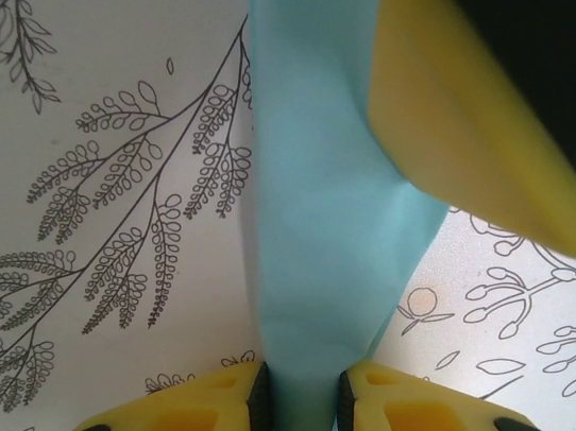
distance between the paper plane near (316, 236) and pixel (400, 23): 5.0 centimeters
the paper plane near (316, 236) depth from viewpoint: 8.5 centimeters
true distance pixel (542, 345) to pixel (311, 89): 7.9 centimeters
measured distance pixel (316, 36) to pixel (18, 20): 5.7 centimeters
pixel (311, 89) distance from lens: 7.9 centimeters
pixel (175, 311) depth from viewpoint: 8.9 centimeters
